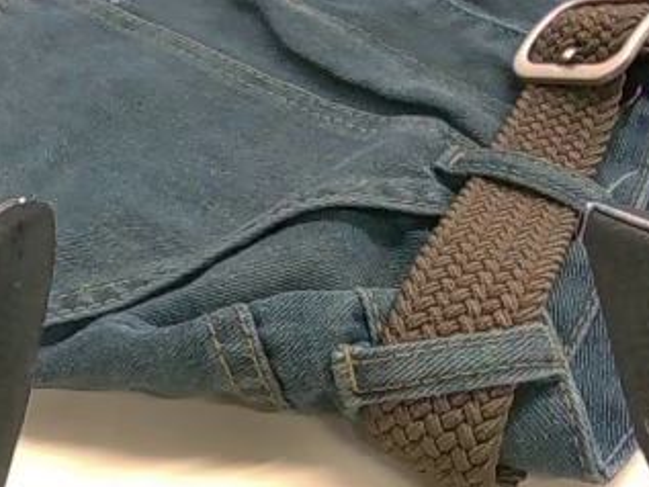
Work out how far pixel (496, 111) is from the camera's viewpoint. 282 mm
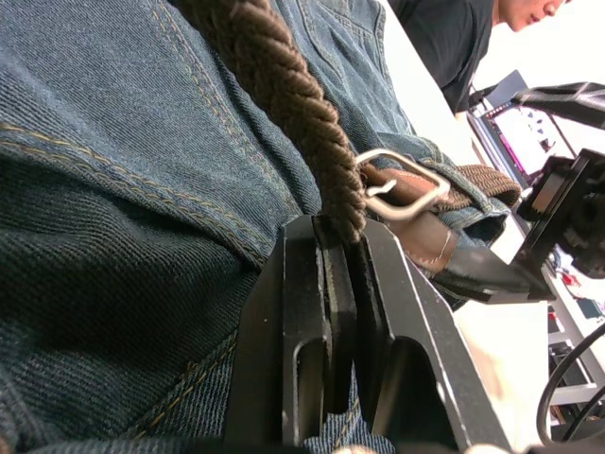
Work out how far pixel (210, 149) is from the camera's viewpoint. 125 mm
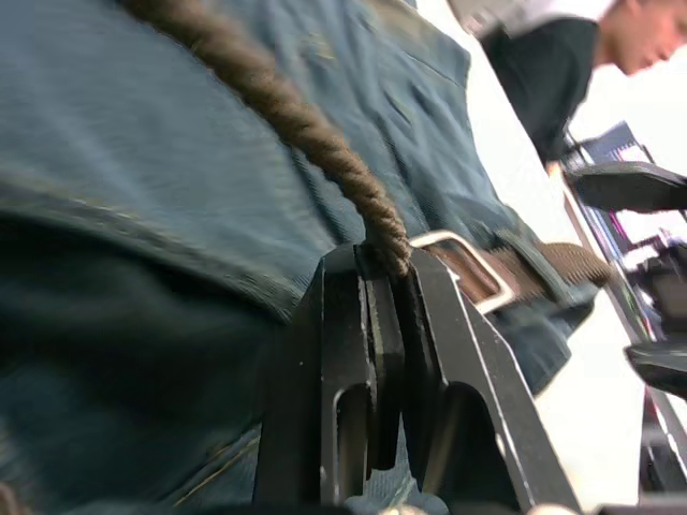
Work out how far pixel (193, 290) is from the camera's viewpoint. 106 mm
